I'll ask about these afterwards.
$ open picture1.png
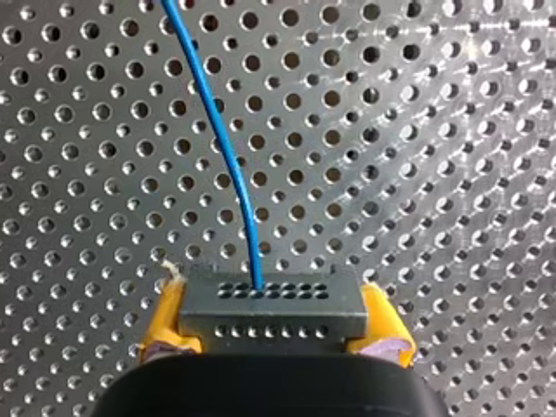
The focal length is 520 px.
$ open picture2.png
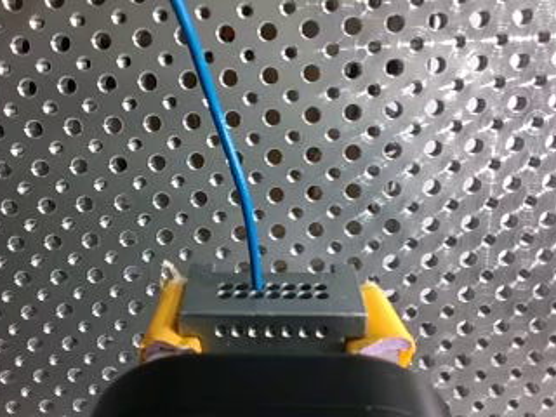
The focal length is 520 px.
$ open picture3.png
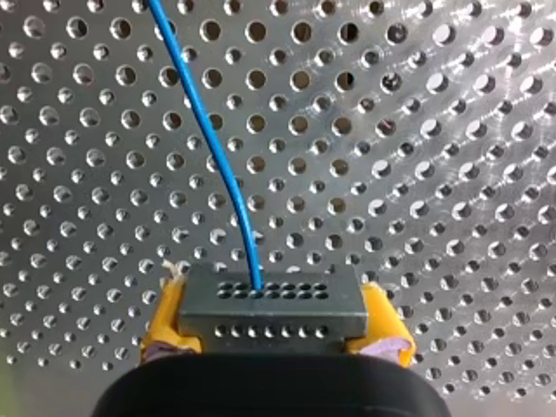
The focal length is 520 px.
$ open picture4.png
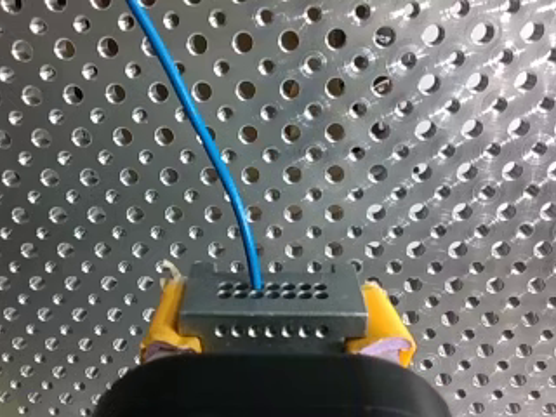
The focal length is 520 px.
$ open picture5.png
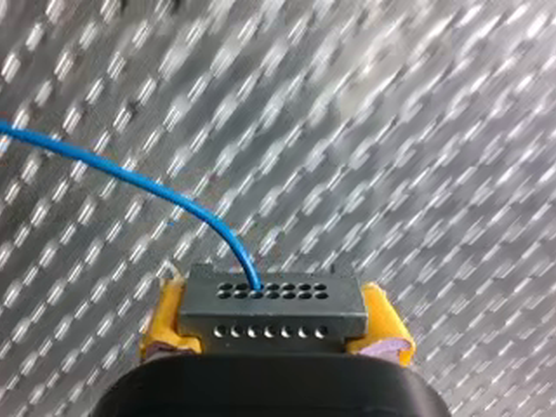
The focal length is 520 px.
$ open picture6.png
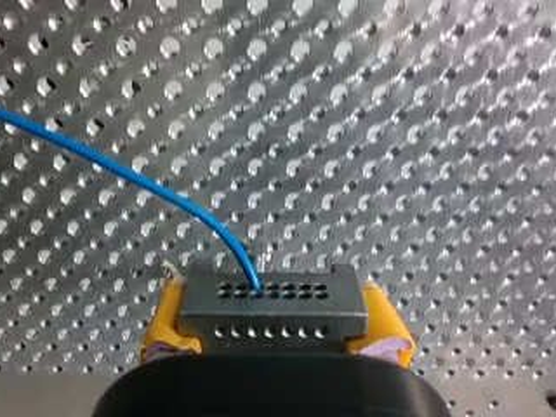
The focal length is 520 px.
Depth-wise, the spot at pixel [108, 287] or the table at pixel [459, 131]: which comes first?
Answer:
the table at pixel [459, 131]
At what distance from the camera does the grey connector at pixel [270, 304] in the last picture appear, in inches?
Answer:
5.1 in
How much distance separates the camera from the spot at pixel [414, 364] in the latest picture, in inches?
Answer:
13.5 in
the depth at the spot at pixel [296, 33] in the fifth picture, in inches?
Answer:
8.2 in
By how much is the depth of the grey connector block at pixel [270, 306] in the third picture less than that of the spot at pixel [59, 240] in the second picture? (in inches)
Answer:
6.3 in
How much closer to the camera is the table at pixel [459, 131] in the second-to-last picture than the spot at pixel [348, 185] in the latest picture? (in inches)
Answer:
1.9 in
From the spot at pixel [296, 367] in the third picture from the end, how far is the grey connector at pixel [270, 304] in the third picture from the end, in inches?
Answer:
1.4 in
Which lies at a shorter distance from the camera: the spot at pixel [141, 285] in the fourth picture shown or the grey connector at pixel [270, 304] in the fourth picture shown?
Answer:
the grey connector at pixel [270, 304] in the fourth picture shown
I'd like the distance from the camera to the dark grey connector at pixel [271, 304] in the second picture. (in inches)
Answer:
4.9 in
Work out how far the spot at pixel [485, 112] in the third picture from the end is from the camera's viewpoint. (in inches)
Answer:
9.2 in
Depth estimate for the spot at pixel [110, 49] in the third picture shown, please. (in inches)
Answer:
9.3 in
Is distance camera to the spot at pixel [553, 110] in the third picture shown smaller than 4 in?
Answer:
no
